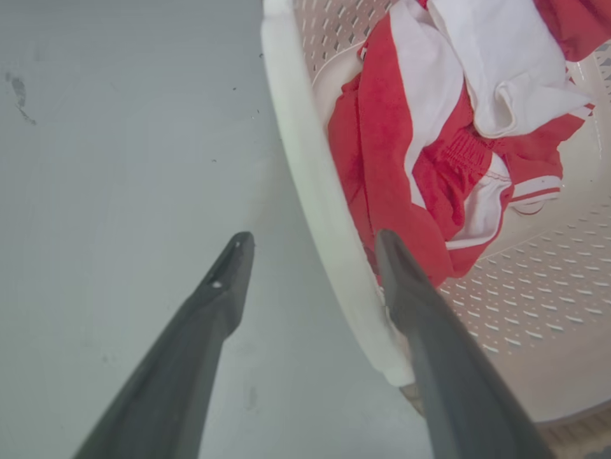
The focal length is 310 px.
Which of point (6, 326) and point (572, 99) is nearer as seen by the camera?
point (572, 99)

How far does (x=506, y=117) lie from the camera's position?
185 mm

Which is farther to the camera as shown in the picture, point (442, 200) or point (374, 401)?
point (374, 401)

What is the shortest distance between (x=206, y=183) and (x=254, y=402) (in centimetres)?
19.3

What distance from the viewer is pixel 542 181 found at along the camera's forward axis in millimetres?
233

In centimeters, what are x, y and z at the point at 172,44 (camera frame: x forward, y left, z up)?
(24.0, 10.3, 14.4)

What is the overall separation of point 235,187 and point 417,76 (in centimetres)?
15.6

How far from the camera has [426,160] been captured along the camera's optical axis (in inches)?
8.17

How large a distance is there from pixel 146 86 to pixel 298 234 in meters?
0.167

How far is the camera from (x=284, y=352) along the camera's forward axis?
272 mm

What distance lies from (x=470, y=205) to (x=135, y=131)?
0.259 meters

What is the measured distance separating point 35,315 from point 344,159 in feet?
0.932

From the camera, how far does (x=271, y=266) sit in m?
0.263

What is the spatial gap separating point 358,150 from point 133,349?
24.3cm

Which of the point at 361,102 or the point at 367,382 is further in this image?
the point at 367,382

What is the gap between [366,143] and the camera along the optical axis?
0.193 meters

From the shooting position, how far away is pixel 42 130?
0.814ft

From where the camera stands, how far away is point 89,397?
0.273m

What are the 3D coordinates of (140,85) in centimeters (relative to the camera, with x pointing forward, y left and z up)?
(24.4, 12.9, 11.2)

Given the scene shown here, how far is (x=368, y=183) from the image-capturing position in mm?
197

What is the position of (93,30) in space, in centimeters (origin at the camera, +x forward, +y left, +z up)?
(23.8, 16.4, 15.4)
